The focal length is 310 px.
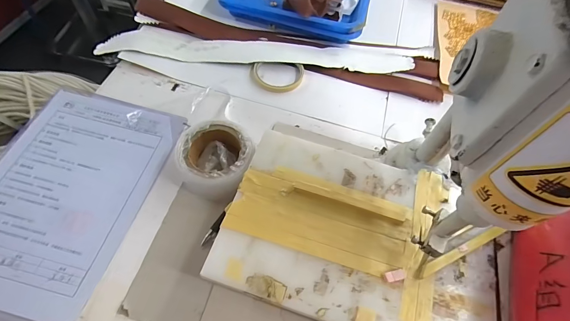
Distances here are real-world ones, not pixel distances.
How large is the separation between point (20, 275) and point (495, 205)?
18.90 inches

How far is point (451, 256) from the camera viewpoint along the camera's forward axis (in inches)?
13.30

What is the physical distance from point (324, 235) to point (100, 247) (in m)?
0.272

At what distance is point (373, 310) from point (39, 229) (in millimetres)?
404

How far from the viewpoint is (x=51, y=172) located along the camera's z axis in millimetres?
425

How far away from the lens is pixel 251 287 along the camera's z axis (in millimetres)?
318

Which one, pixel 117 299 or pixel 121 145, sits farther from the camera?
pixel 121 145

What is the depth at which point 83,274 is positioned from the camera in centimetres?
36.5

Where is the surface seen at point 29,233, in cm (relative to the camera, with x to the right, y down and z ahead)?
(-31.1, 8.8, 38.0)

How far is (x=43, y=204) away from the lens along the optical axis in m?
0.399

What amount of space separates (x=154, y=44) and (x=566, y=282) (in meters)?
0.631

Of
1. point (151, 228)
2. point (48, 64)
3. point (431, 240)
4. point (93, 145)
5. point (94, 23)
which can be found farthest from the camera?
point (48, 64)

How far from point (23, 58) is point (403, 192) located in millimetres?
1655

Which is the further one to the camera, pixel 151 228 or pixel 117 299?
pixel 151 228

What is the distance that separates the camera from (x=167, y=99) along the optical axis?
0.502 meters

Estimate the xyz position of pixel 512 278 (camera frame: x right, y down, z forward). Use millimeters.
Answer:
(240, 124, 331)

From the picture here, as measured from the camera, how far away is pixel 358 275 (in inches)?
12.97

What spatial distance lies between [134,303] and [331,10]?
55.0cm

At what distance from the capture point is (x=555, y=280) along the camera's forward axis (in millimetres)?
278

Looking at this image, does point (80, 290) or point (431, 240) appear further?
point (80, 290)

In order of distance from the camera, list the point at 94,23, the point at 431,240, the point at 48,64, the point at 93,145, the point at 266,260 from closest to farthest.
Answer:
1. the point at 431,240
2. the point at 266,260
3. the point at 93,145
4. the point at 94,23
5. the point at 48,64

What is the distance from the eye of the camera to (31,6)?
1283 mm

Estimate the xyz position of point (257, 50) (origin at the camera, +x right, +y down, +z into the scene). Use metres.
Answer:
(-0.048, -0.196, 0.559)
